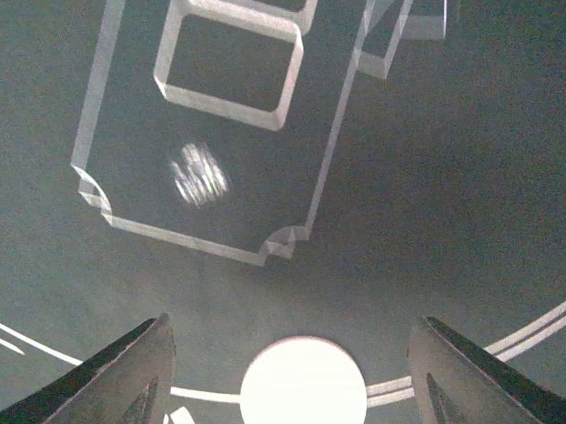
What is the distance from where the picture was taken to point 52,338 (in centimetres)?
13.2

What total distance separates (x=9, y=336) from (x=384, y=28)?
179 mm

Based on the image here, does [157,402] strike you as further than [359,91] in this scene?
No

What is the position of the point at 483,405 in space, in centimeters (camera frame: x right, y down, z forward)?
(3.5, 3.3, 6.0)

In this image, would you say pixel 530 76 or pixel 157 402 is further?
pixel 530 76

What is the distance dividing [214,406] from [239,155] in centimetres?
9.7

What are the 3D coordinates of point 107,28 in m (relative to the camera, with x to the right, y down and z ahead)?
(-0.062, -0.065, 0.124)

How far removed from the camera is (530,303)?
0.452 feet

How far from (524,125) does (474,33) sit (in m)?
0.039

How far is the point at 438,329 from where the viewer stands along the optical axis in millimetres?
80

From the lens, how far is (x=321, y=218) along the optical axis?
132mm

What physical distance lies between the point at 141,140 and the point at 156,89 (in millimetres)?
19

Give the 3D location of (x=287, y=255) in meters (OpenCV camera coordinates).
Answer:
(0.002, 0.016, 0.133)

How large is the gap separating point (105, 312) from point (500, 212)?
0.154 m

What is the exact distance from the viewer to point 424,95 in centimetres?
13.0

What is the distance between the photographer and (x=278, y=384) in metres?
0.136

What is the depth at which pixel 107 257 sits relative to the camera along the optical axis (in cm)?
13.0

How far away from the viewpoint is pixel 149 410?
0.081 meters

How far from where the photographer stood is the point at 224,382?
136 millimetres

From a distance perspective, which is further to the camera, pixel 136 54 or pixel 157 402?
pixel 136 54

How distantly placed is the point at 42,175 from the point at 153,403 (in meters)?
0.093
